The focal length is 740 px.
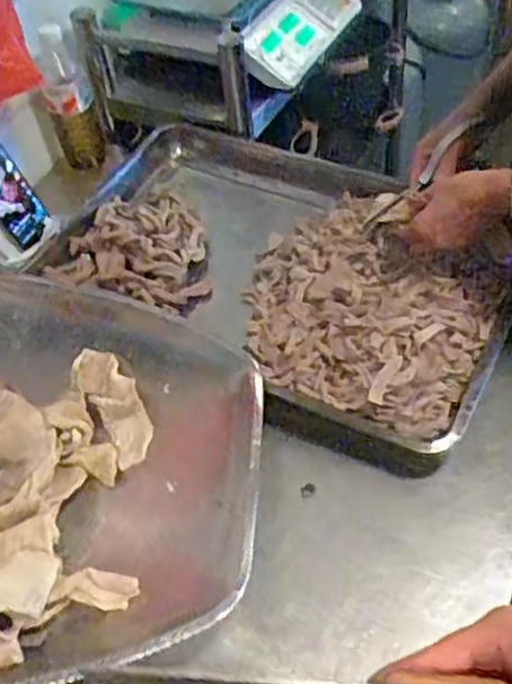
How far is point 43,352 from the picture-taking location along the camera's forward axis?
2.629ft

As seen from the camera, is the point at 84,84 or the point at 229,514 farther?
the point at 84,84

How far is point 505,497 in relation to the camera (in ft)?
2.234

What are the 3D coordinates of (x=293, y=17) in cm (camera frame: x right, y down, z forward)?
(5.5, -47.6, 105.1)

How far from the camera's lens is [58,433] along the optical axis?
2.397ft

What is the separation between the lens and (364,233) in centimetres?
81.4

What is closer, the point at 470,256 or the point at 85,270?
the point at 470,256

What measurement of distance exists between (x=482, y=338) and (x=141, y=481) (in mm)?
375

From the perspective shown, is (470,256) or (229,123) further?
(229,123)

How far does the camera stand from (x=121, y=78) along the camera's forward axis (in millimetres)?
1042

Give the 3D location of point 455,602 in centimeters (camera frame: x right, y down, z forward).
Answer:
(16.6, 21.6, 62.8)

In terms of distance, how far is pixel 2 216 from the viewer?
901 mm

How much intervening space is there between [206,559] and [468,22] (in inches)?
71.42

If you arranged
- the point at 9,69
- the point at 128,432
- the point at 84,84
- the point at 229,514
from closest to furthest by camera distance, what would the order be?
the point at 229,514
the point at 128,432
the point at 9,69
the point at 84,84

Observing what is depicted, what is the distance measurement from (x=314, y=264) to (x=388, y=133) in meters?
0.765

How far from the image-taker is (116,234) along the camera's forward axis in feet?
2.877

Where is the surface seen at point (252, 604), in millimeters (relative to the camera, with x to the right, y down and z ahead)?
(-3, 218, 635)

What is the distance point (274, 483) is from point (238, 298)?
0.854 feet

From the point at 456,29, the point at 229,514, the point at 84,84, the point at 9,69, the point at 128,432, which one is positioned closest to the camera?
the point at 229,514

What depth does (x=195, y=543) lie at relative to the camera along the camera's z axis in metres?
0.662

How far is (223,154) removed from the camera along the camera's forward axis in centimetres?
101.7

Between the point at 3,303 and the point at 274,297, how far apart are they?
0.290 metres

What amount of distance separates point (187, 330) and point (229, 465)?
14.5cm
